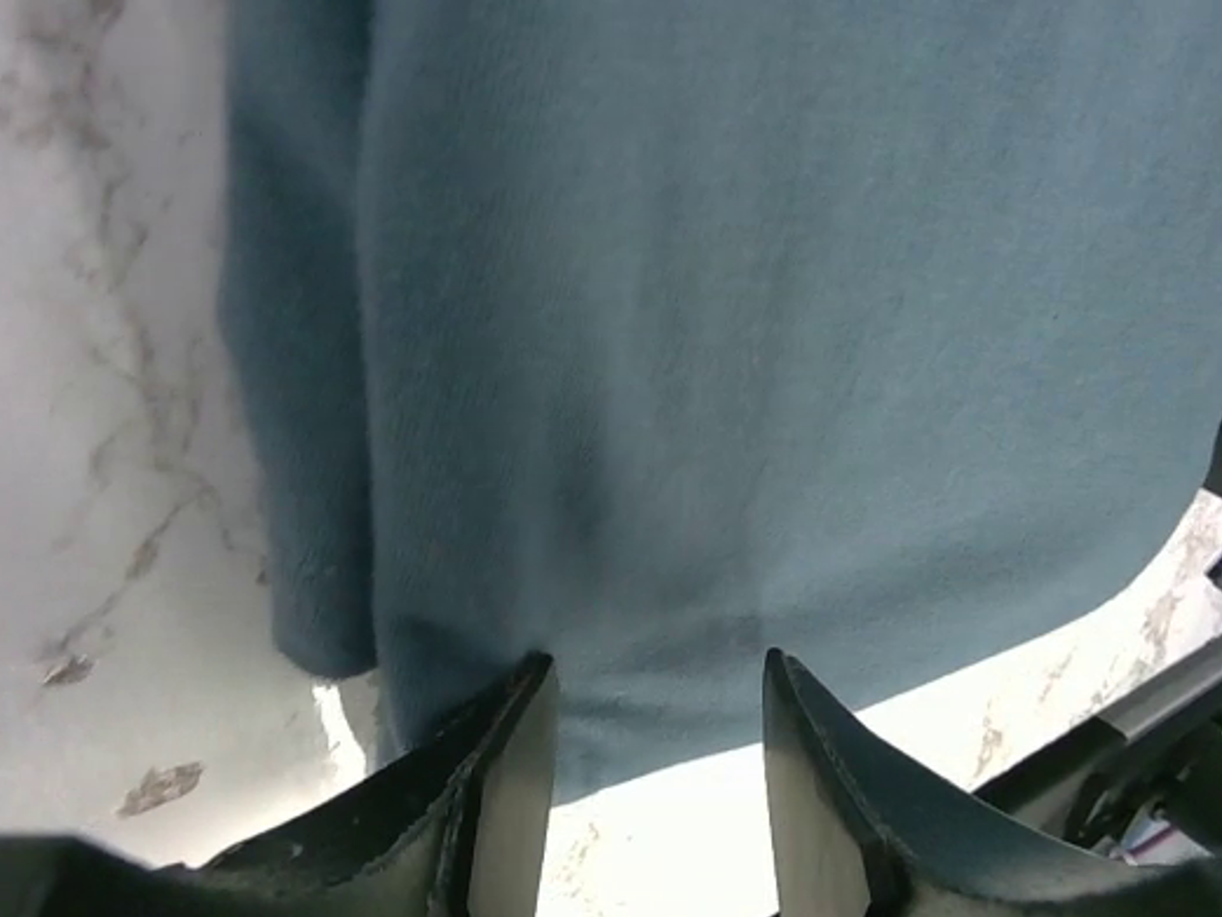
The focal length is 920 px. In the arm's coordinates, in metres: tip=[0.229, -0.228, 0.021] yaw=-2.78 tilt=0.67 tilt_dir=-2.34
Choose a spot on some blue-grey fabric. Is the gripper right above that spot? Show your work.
Blue-grey fabric: at (679, 338)
Spot straight below the gripper: (609, 640)
Offset right in the picture ≈ 0.013 m
Offset up in the picture ≈ 0.052 m
Picture right, in the arm's axes = (cos(yaw), sin(yaw)) = (cos(-2.78), sin(-2.78)) = (-0.935, -0.354)
Picture up, in the arm's axes = (-sin(yaw), cos(yaw)) = (0.354, -0.935)
Move = offset right × picture right + offset up × picture up = 0.013 × (-0.935, -0.354) + 0.052 × (0.354, -0.935) = (0.006, -0.053) m
Goal = tip + move = (0.229, -0.228) + (0.006, -0.053) = (0.235, -0.281) m
Length of the move = √(0.006² + (-0.053)²) = 0.053 m
Lined up (within 0.02 m)? 0.053 ≥ 0.02, so no
